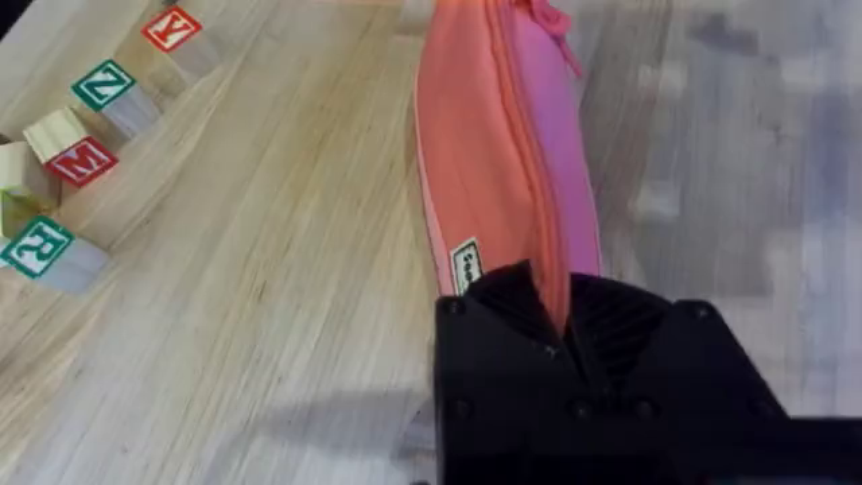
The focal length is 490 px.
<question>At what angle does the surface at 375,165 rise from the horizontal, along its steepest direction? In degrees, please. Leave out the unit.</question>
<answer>0</answer>
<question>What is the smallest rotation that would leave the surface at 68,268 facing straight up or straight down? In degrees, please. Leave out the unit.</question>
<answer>87</answer>
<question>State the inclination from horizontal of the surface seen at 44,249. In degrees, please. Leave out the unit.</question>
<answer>4</answer>
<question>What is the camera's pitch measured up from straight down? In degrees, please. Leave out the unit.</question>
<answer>23</answer>
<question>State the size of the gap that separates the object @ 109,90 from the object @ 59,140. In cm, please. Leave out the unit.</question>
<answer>1</answer>
